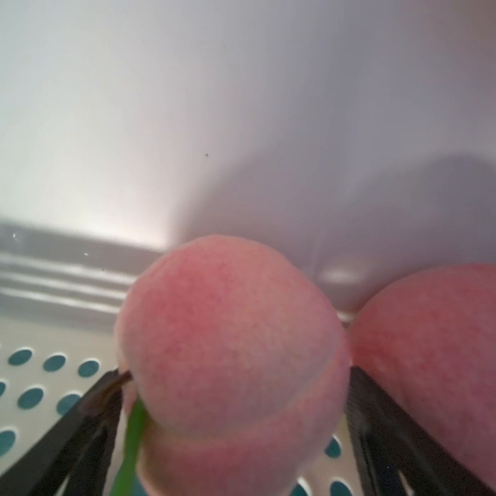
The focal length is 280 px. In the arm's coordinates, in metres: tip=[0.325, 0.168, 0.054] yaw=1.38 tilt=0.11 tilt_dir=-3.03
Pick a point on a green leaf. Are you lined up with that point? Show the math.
Green leaf: pixel (133, 447)
Going straight down, the gripper lands at: (228, 392)
Gap right in the image ≈ -0.027 m
Gap up in the image ≈ -0.001 m
Image right, in the arm's axes = (cos(yaw), sin(yaw)) = (cos(1.38), sin(1.38)) = (0.190, 0.982)
Image up, in the arm's axes = (-sin(yaw), cos(yaw)) = (-0.982, 0.190)
Move = gap right × image right + gap up × image up = -0.027 × (0.190, 0.982) + (-0.001) × (-0.982, 0.190) = (-0.004, -0.027) m
Goal = tip + move = (0.325, 0.168) + (-0.004, -0.027) = (0.321, 0.141) m
Distance to move = √((-0.004)² + (-0.027)²) = 0.027 m
Lined up (within 0.02 m)? 0.027 ≥ 0.02, so no
